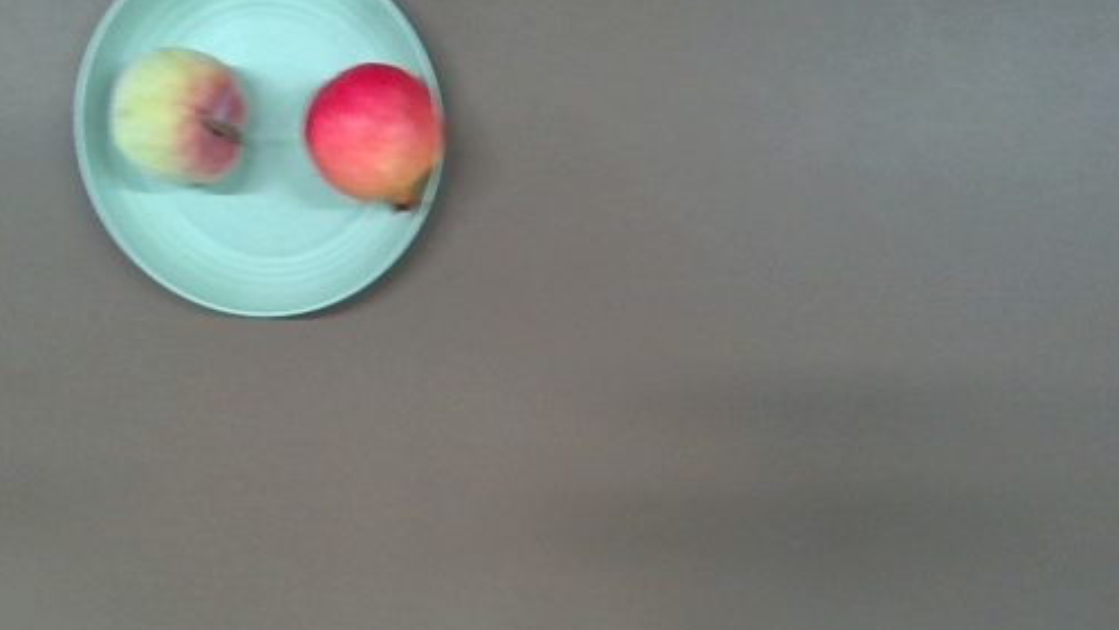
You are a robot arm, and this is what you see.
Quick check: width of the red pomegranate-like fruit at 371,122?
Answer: 7.9 centimeters
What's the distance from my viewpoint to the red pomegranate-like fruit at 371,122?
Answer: 48.7 centimeters
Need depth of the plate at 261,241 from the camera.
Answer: 57.4 centimeters
